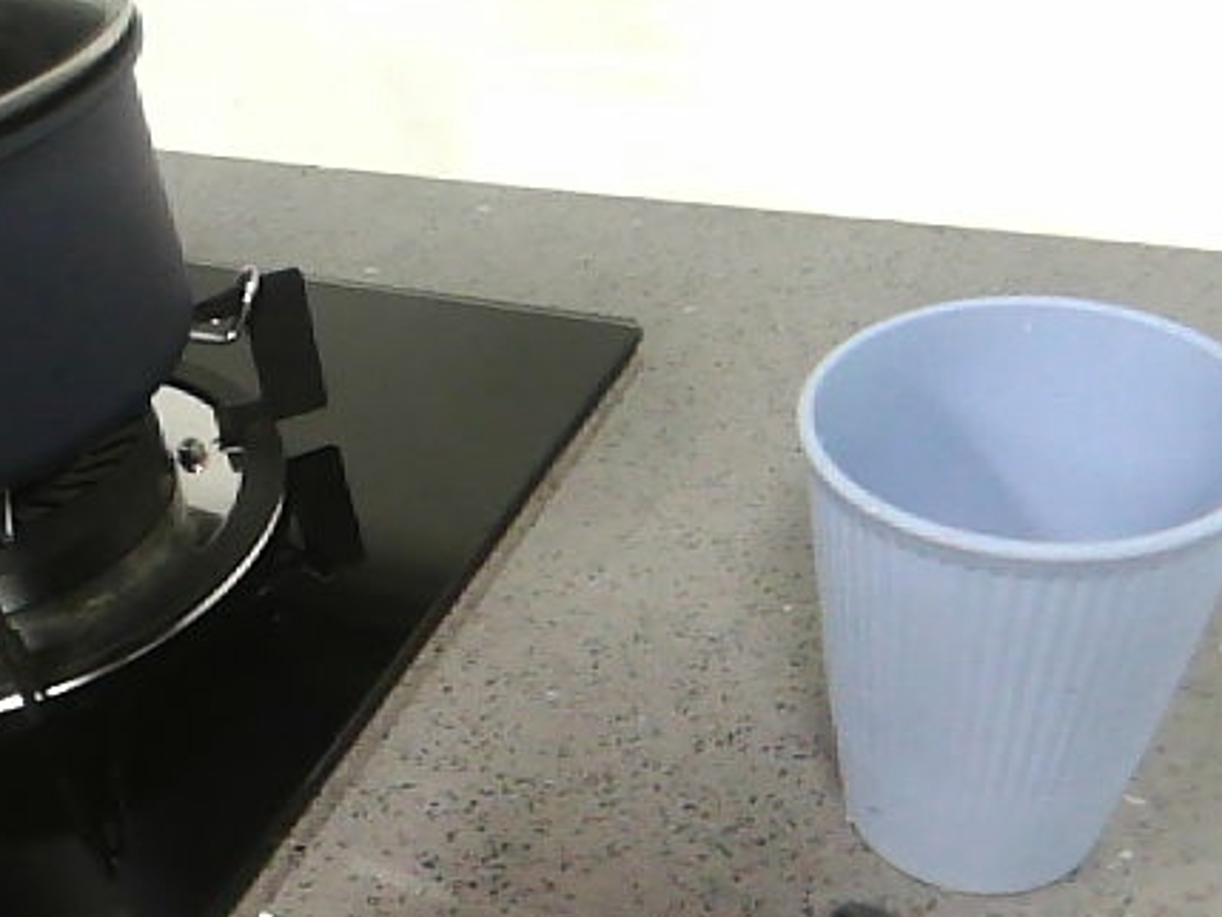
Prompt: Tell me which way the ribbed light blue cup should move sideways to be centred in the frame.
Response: left

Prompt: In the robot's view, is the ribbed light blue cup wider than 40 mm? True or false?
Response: True

